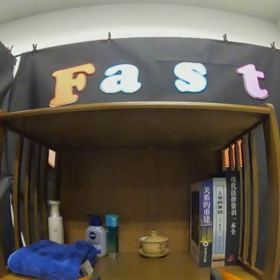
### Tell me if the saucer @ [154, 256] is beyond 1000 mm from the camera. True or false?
false

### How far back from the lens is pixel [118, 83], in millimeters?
around 1389 mm

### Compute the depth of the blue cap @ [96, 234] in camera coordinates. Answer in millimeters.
around 601 mm

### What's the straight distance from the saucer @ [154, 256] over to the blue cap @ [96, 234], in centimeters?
around 18 cm

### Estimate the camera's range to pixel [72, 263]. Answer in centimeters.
around 38 cm

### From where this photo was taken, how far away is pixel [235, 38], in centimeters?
around 162 cm

